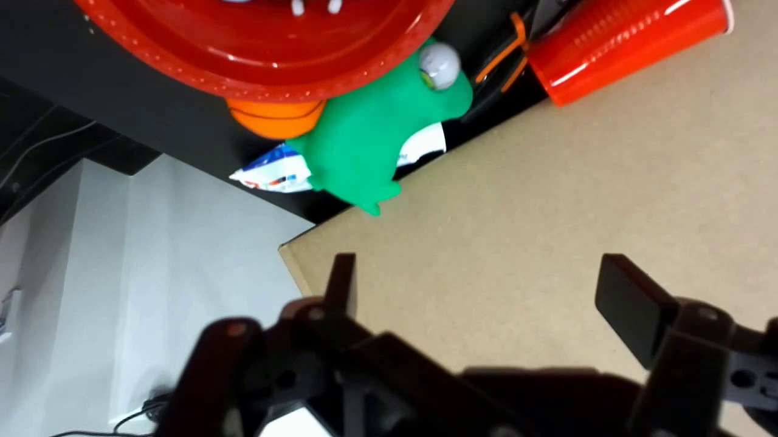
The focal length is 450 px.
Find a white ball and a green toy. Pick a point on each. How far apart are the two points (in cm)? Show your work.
White ball: at (440, 66), depth ≈ 27.4 cm
Green toy: at (364, 131), depth ≈ 29.3 cm
Difference across the image ≈ 6.0 cm
Depth difference = 29.3 − 27.4 = 1.9 cm
Straight-line distance = √(difference across the image² + depth difference²) = √(6.0² + 1.9²) = 6.3 cm
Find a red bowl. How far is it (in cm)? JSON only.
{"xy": [277, 64], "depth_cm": 24.6}
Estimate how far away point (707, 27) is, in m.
0.275
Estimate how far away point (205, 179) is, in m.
1.232
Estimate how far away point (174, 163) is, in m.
1.339
